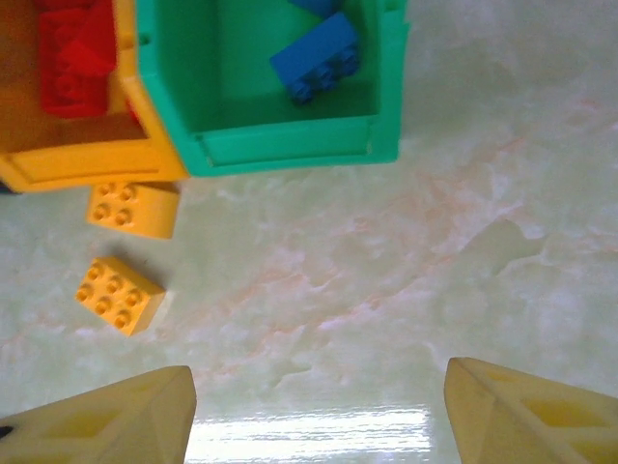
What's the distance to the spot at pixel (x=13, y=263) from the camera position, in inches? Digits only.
10.9
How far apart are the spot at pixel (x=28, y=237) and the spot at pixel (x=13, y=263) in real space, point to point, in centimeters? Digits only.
2.4
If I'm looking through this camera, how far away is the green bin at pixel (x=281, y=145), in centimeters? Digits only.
20.3
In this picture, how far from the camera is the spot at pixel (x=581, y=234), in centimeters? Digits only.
21.4
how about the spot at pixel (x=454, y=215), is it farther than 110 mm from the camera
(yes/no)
Yes
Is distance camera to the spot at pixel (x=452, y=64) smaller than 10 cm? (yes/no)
No
